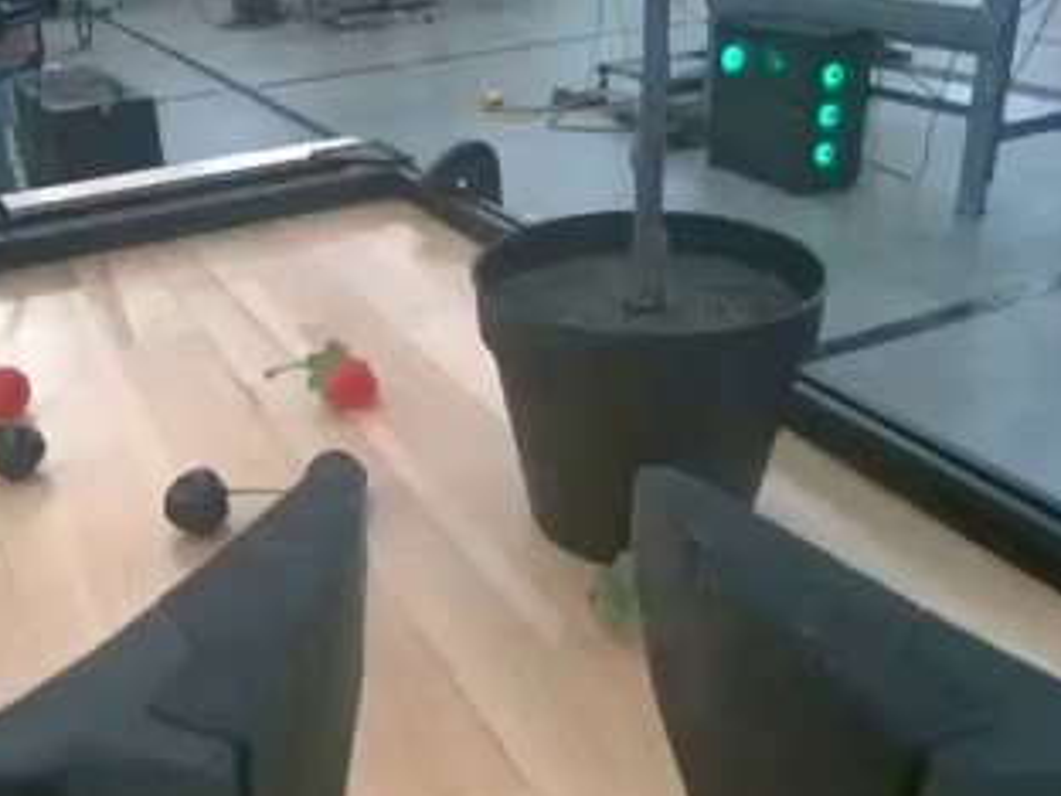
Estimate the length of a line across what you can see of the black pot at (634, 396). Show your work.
Real size ≈ 10.7 cm
Edges: (507, 410), (819, 323)
Apparent size = √((819 − 507)² + (410 − 323)²) = 324 px
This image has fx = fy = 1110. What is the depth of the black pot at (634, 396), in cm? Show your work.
Depth = focal length × real size ÷ apparent size = 1110 × 10.7 ÷ 324 = 36.7 cm
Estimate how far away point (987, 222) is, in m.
2.572
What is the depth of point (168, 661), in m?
0.068
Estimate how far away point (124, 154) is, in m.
2.259
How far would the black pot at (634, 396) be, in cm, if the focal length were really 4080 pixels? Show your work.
Depth = focal length × real size ÷ apparent size = 4080 × 10.7 ÷ 324 = 134.7 cm
